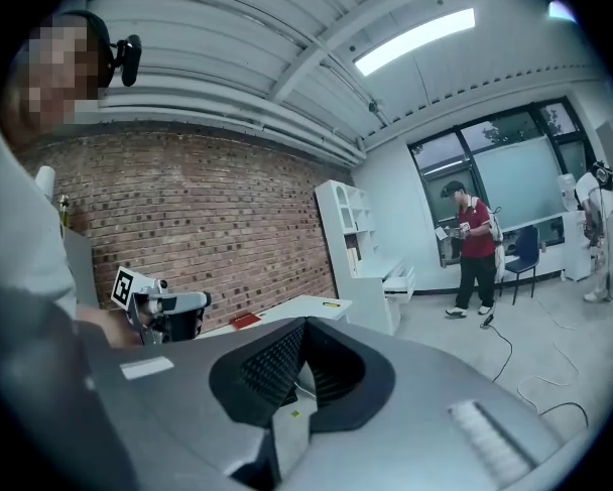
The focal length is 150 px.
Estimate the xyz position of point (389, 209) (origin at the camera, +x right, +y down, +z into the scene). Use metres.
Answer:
(1.406, -0.614, 2.344)

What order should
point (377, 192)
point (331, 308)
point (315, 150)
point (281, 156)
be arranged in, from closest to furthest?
point (331, 308) → point (281, 156) → point (315, 150) → point (377, 192)

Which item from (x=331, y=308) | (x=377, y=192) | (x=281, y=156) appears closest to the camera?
(x=331, y=308)

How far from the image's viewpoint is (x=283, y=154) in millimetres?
1683

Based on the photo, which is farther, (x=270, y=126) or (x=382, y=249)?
(x=382, y=249)

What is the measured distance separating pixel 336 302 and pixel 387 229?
1903 mm

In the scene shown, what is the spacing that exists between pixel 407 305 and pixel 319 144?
266.0 cm

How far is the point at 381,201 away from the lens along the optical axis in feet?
7.92

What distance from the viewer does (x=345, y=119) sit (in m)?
1.83

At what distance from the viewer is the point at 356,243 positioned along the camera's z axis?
7.709 ft

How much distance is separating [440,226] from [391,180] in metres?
1.13

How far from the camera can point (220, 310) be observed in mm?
1024

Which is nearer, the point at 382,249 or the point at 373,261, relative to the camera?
the point at 373,261

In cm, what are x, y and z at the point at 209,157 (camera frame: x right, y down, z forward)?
(-86.2, -77.2, 110.4)

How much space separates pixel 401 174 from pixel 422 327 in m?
2.24

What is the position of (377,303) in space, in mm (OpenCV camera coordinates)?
(741, 615, 1451)

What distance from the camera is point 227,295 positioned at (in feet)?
3.54

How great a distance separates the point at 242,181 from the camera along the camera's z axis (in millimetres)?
1297

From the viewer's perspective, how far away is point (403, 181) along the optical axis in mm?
2111

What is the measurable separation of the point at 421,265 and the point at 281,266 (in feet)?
7.20

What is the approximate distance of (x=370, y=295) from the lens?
1501 mm

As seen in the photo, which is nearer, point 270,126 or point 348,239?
point 270,126

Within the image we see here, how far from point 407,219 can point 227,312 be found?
2679 millimetres
